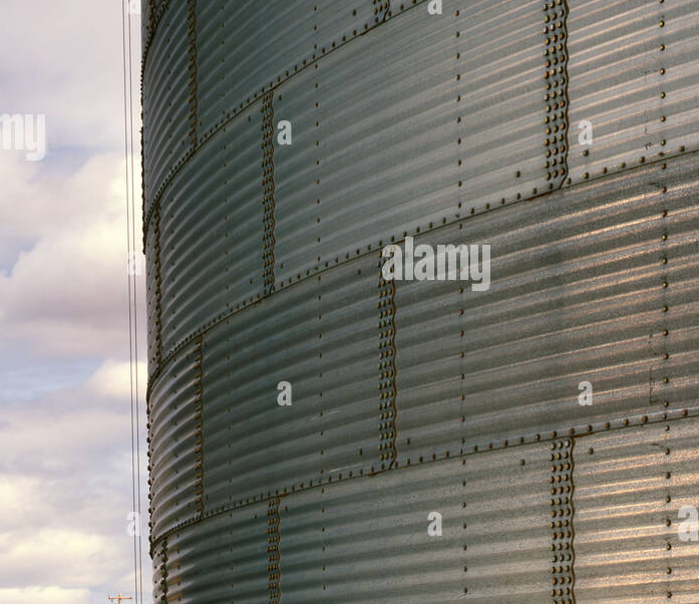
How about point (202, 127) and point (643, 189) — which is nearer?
point (643, 189)

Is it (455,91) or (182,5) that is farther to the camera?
(182,5)

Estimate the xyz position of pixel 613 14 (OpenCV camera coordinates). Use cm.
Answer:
(167, -183, 954)

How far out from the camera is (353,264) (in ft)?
39.2

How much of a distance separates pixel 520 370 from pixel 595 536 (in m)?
1.31

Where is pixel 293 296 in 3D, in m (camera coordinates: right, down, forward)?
(-0.48, -0.05, 12.92)

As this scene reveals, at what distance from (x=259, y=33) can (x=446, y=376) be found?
15.5 ft

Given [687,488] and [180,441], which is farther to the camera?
[180,441]

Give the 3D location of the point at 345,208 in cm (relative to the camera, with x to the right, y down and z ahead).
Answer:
(-3, -75, 1207)

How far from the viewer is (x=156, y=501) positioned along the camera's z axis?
61.0ft

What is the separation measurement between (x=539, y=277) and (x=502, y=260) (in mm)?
386

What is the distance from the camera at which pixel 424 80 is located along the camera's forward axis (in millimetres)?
11168

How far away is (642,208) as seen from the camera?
919 cm

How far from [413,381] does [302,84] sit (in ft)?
10.6

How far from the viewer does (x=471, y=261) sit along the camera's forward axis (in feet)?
34.4

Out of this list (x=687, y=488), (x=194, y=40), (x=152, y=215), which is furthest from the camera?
(x=152, y=215)

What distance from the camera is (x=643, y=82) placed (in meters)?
9.29

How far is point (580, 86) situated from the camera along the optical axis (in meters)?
9.74

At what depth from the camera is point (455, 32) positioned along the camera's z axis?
10900 millimetres

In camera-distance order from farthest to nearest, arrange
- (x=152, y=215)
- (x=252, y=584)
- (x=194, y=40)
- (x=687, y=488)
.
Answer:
(x=152, y=215), (x=194, y=40), (x=252, y=584), (x=687, y=488)

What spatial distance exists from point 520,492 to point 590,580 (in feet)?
2.87

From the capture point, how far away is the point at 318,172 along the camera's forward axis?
12.6m

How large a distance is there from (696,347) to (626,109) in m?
1.63
